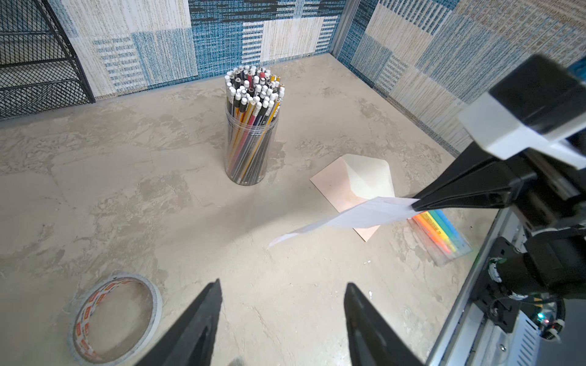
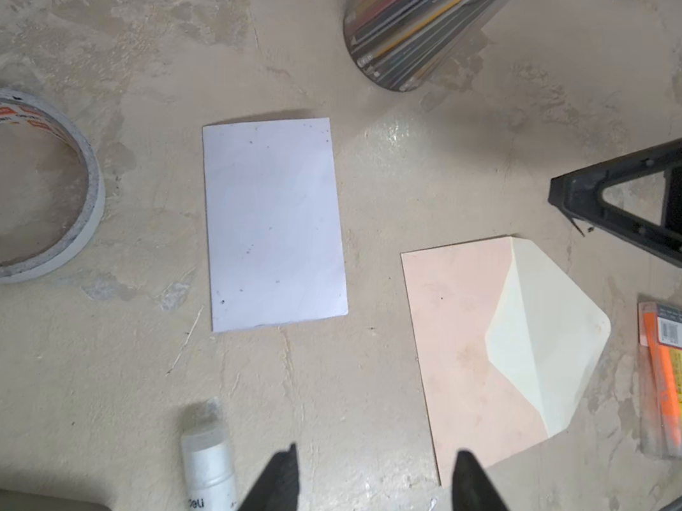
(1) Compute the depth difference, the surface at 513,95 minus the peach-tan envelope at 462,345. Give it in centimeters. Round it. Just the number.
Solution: 6
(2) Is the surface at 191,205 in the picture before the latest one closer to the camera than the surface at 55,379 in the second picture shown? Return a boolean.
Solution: False
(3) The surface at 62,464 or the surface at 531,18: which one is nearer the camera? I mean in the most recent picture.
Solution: surface at 62,464
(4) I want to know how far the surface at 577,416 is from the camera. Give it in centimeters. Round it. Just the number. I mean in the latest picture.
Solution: 37
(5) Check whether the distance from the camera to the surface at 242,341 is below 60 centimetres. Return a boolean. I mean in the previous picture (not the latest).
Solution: True
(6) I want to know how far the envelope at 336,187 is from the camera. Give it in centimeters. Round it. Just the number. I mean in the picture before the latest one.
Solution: 45
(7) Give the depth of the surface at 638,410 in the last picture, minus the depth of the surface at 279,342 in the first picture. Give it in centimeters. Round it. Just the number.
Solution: 11
